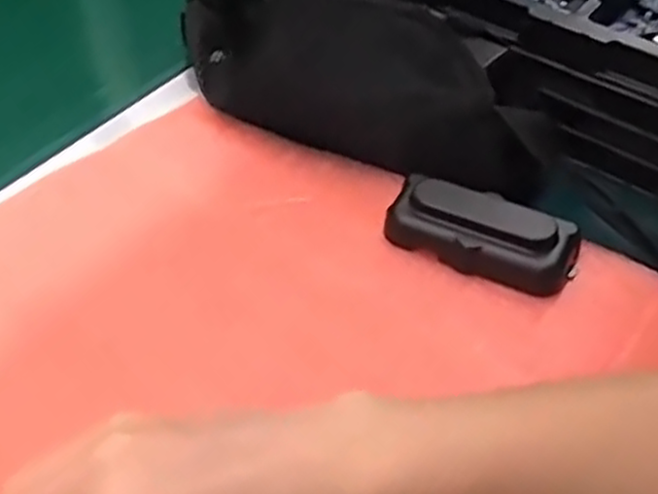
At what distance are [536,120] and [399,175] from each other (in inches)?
3.51

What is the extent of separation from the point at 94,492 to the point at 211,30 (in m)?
0.361

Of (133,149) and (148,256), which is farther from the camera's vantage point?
(133,149)

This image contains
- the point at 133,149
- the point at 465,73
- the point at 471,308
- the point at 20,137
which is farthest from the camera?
the point at 20,137

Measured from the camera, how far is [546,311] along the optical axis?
39.9 cm

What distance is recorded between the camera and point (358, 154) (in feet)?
1.598

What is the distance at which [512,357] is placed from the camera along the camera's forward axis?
38.3cm

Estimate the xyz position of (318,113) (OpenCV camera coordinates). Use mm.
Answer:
(-7, -88, 490)

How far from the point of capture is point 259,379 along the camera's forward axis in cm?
38.1

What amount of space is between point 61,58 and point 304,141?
2.397 feet

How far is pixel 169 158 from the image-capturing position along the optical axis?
488 mm

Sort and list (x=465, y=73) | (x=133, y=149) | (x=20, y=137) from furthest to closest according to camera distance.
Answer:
(x=20, y=137), (x=133, y=149), (x=465, y=73)

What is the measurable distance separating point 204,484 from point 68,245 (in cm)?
23.1

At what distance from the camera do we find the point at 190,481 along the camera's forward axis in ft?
0.788

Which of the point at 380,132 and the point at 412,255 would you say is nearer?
the point at 412,255

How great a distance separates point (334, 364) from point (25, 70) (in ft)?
2.852

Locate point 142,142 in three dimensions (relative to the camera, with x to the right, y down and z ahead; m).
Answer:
(-0.125, -0.070, 0.502)

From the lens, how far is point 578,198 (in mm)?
433

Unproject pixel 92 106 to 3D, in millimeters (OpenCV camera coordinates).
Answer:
(-366, -218, 1168)

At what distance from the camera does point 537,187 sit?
439mm

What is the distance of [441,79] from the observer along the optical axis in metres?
0.449

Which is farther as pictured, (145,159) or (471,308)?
(145,159)

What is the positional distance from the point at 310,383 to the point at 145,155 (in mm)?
205
